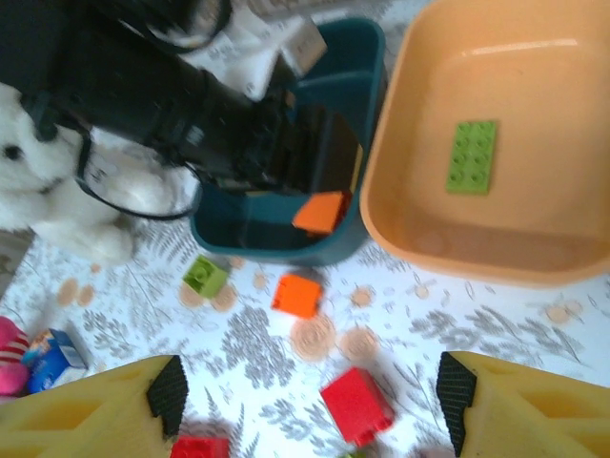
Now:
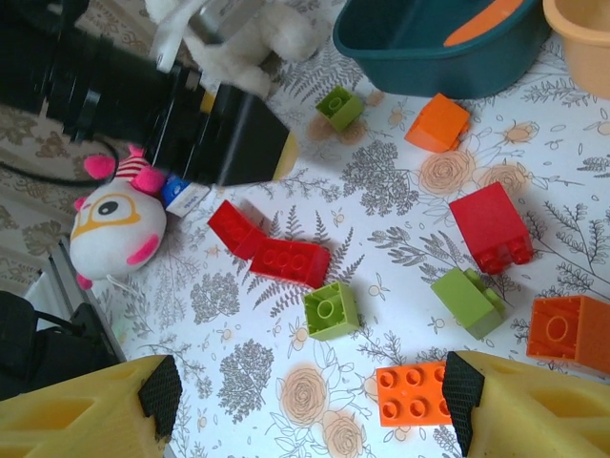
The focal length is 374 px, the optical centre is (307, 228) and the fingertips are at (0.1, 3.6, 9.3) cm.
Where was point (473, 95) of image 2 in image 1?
[321, 264]
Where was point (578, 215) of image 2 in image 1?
[418, 374]
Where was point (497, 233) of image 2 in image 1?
[364, 419]
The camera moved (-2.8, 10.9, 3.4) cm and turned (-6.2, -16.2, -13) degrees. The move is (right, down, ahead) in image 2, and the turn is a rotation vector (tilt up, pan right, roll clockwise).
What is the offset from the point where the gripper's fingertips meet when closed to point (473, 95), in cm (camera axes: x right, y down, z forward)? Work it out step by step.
Same point in image 1: (321, 264)
Lens distortion: small
Corrected for the turn = (321, 264) rotated by (6.2, 16.2, 13) degrees = (425, 239)
Shift in y = 239 - 95 = 144 px
Pixels from centre = 239 - 228 = 11 px
Depth = (focal length * move down - pixels from centre * move ahead) / shift = (374 * 10.9 - 11 * 3.4) / 144 = (4076.6 - 37.4) / 144 = 4039.2 / 144 = 28.0 cm
Right of the camera: about 12.6 cm
Down from the camera: about -10.1 cm
From the fingertips = (right, down, depth) - fingertips = (12.6, -10.1, 28.0) - (0.1, 3.6, 9.3) = (12.5, -13.7, 18.7) cm
Between the fingers? no
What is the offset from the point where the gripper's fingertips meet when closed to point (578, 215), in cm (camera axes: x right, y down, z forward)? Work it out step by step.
Same point in image 1: (418, 374)
Lens distortion: small
Corrected for the turn = (418, 374) rotated by (6.2, 16.2, 13) degrees = (502, 379)
Shift in y = 379 - 215 = 164 px
Pixels from centre = 379 - 228 = 151 px
Depth = (focal length * move down - pixels from centre * move ahead) / shift = (374 * 10.9 - 151 * 3.4) / 164 = (4076.6 - 513.4) / 164 = 3563.2 / 164 = 21.7 cm
Right of the camera: about 15.9 cm
Down from the camera: about -0.8 cm
From the fingertips = (right, down, depth) - fingertips = (15.9, -0.8, 21.7) - (0.1, 3.6, 9.3) = (15.8, -4.4, 12.4) cm
Between the fingers? no
